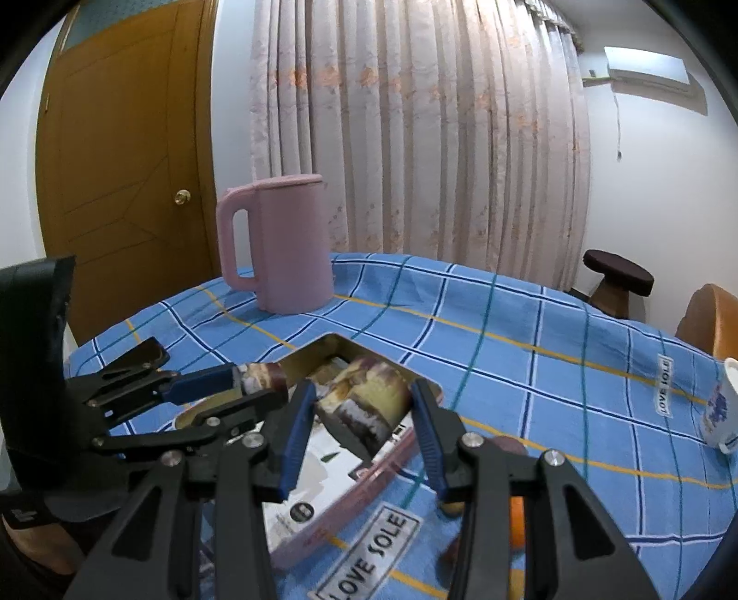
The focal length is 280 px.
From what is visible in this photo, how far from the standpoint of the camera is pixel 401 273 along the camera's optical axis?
0.465 meters

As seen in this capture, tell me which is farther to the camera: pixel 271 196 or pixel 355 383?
pixel 271 196

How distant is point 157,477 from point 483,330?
0.395 m

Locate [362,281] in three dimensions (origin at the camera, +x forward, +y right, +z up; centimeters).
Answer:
(50.2, 0.4, 6.2)

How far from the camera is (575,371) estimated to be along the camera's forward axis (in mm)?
284

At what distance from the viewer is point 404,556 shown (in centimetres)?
14.0

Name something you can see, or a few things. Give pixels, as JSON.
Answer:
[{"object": "white cup", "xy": [720, 406]}]

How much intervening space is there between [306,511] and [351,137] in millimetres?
1145

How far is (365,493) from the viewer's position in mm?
169

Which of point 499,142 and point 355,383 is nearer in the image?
point 355,383

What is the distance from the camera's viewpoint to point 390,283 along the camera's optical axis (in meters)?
0.468

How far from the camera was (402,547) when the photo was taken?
0.147m

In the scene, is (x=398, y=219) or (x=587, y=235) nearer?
(x=398, y=219)

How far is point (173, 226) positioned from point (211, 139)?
1.195 ft

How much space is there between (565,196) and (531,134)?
0.615 metres

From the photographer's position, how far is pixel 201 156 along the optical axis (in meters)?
0.811

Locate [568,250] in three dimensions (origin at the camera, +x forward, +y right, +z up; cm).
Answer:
(183.2, 172.8, 54.5)

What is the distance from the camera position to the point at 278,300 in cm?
44.0
